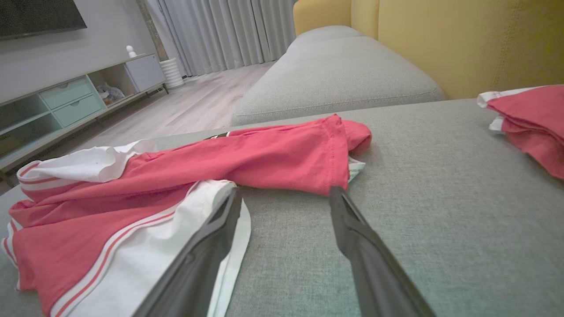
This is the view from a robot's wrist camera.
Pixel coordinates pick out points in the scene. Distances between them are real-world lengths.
The point at (477, 70) lies at a distance from the point at (368, 145) of about 44 centimeters.
The distance of the point at (499, 153) from the point at (460, 79) is about 42 centimeters.
The point at (491, 165) and the point at (338, 150) are 14 centimeters apart.
Out of the point at (491, 165) and the point at (89, 45), closest to the camera is the point at (491, 165).
Weighing the point at (477, 70) against the point at (499, 153) for camera distance, the nearer is the point at (499, 153).
The depth of the point at (368, 145) is 22 centimeters.
The picture puts the point at (338, 150) at a depth of 19 centimeters.
In this image, the depth of the point at (460, 79) is roughly 50 centimeters.
